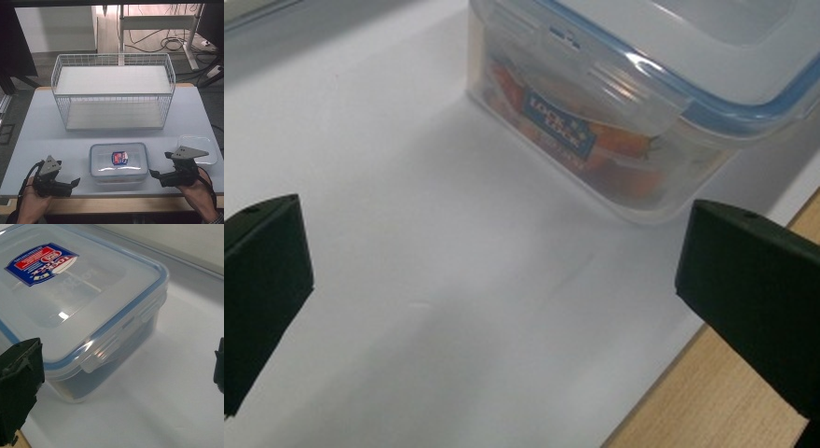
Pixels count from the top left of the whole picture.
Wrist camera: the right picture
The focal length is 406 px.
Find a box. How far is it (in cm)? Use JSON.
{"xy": [631, 120], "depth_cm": 12.7}
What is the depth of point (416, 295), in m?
0.148
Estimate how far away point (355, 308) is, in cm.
14.5
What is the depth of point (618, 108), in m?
0.128
